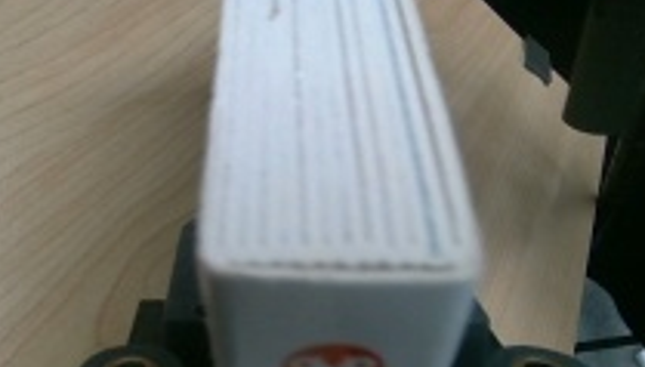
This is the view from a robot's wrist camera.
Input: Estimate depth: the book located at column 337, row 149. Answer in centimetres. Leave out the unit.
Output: 6
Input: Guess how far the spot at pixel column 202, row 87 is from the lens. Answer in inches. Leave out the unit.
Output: 9
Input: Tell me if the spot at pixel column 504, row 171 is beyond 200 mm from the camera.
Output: Yep
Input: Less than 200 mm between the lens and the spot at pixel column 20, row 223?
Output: Yep
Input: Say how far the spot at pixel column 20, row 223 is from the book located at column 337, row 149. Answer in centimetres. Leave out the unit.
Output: 12
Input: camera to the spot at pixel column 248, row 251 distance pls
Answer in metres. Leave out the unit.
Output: 0.05
